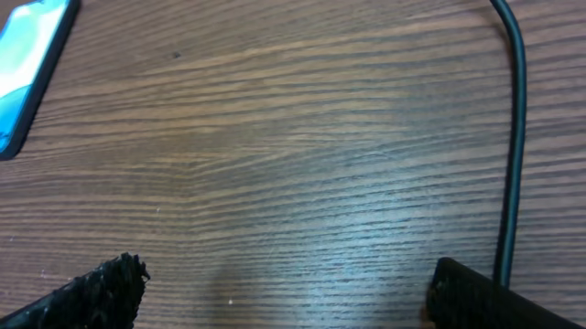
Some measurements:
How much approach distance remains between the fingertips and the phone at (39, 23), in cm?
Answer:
about 20.6 centimeters
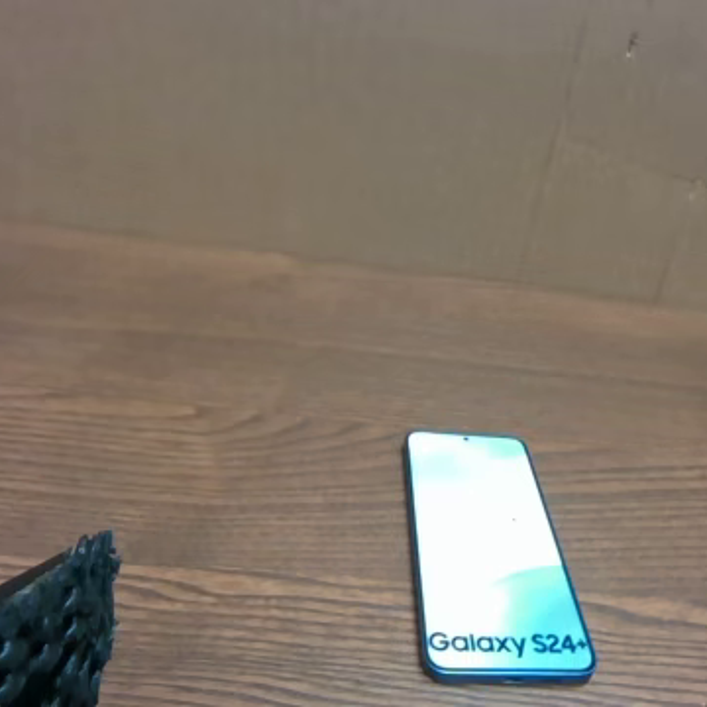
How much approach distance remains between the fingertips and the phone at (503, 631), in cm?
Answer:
about 12.6 centimeters
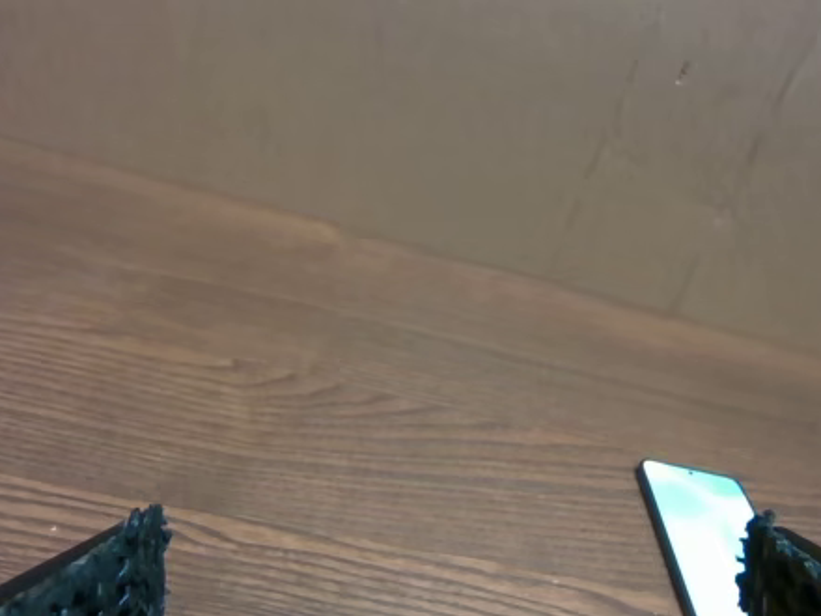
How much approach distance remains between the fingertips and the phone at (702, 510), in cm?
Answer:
about 22.3 centimeters
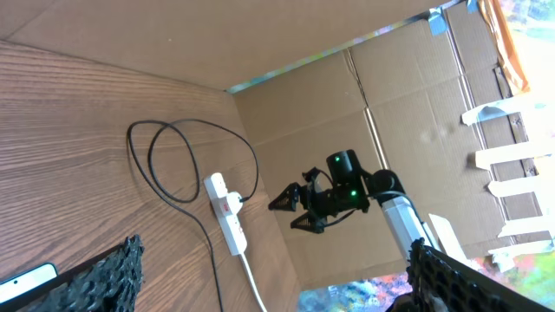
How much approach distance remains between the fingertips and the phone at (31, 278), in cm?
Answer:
about 13.4 centimeters
